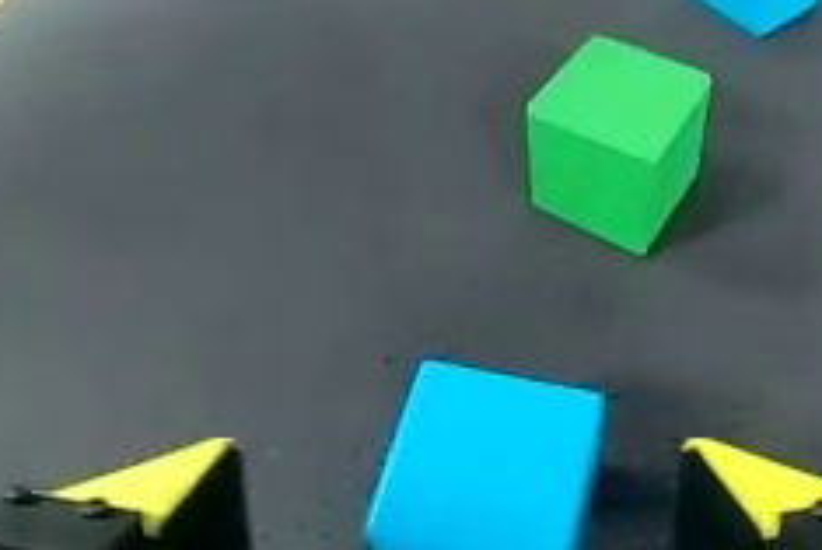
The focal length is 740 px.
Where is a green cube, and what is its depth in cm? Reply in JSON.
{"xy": [617, 124], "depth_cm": 14.4}
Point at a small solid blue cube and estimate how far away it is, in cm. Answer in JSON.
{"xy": [491, 457], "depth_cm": 10.2}
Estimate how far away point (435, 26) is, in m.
0.218
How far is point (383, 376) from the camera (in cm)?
14.4
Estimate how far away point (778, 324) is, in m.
0.144
